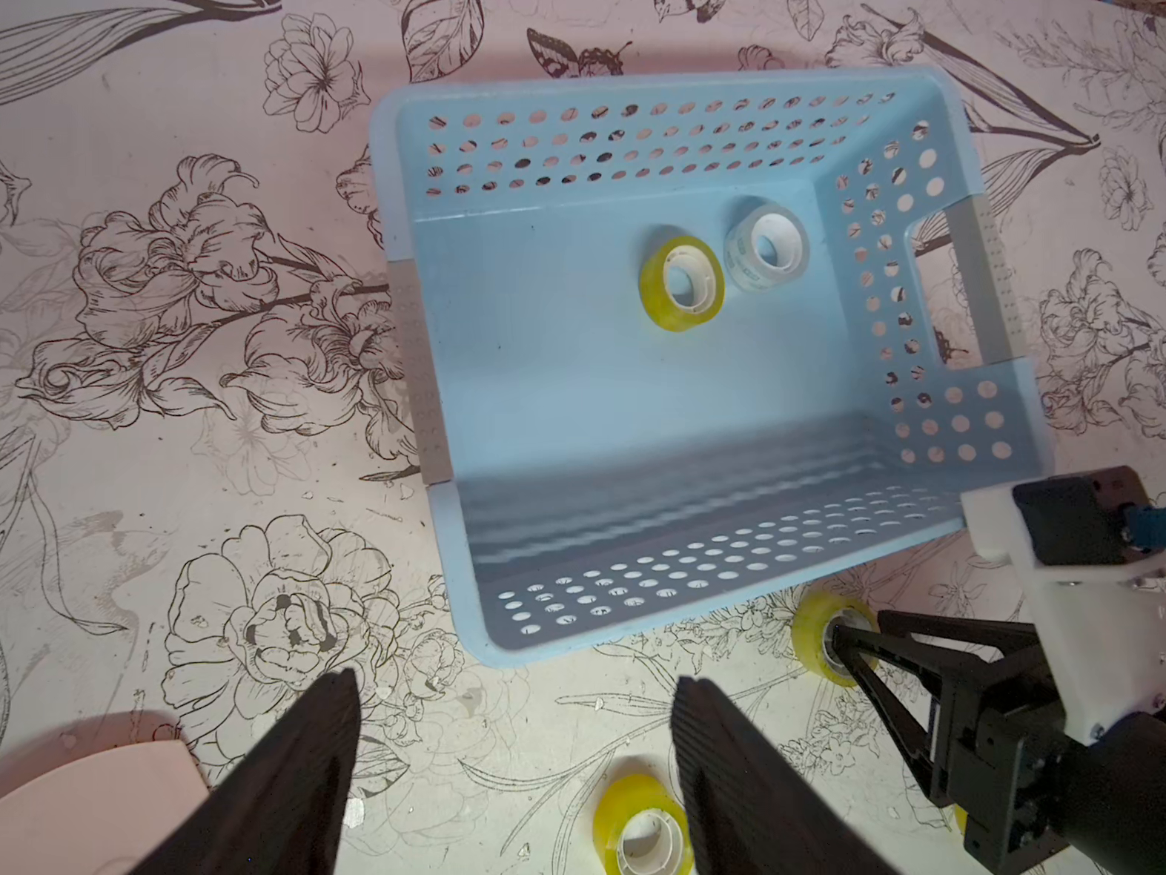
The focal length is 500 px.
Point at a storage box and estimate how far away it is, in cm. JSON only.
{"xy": [600, 139], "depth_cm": 24.2}
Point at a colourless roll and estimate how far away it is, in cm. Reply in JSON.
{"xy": [766, 246], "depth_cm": 31.2}
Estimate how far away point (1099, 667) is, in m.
0.168
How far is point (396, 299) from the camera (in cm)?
18.6
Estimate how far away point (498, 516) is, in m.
0.263
